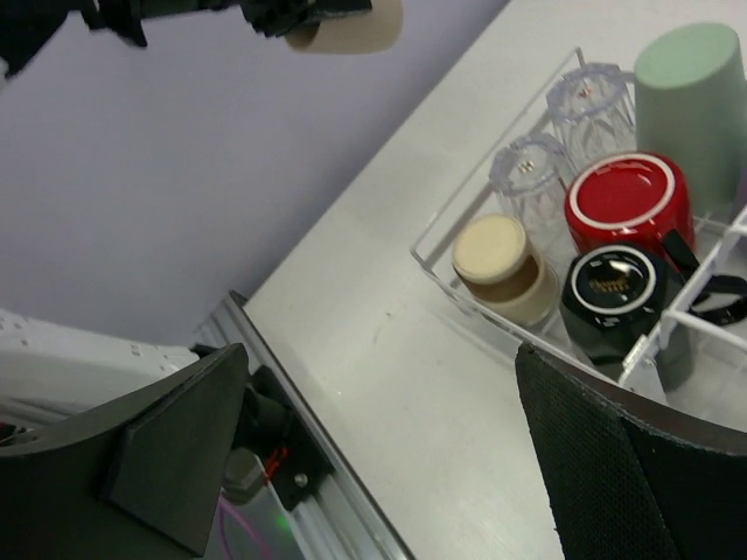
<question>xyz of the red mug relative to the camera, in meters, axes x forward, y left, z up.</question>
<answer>(0.324, -0.175, 0.063)</answer>
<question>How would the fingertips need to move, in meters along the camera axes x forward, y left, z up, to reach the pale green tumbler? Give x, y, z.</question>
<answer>(0.149, -0.203, 0.161)</answer>
